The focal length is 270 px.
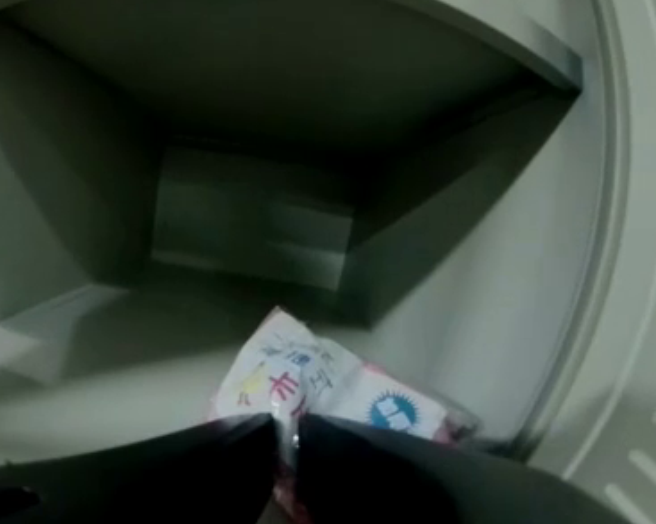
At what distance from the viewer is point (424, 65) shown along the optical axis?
5.22 inches

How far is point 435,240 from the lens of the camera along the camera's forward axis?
21.1 cm

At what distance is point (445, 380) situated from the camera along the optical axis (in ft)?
0.53

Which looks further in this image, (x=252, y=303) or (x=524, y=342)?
(x=252, y=303)

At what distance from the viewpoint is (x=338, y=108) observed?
21.5cm

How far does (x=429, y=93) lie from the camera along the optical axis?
6.54 inches

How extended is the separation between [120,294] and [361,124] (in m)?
0.30

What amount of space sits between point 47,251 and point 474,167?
1.120ft

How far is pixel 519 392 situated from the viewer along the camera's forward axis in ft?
0.35

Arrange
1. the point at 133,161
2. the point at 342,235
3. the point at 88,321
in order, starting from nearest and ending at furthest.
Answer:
1. the point at 88,321
2. the point at 133,161
3. the point at 342,235

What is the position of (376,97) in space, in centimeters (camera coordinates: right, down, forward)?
(3.8, -12.0, 18.5)

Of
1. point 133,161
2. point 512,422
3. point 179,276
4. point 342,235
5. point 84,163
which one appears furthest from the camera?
point 342,235

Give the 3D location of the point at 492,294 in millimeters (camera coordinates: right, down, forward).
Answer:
(93, 17, 143)

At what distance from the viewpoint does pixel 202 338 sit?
19.4 cm

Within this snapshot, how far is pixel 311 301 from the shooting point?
37.3 centimetres

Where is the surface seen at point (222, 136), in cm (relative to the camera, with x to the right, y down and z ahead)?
(-14.6, -18.3, 35.1)

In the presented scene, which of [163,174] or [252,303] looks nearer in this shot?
[252,303]

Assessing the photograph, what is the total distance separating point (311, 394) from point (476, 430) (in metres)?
0.10

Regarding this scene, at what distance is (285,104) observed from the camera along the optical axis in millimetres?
220

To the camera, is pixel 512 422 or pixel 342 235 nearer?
pixel 512 422

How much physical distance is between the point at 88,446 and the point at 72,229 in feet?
0.71

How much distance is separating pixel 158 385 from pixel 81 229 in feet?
0.65

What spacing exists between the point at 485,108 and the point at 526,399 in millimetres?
175
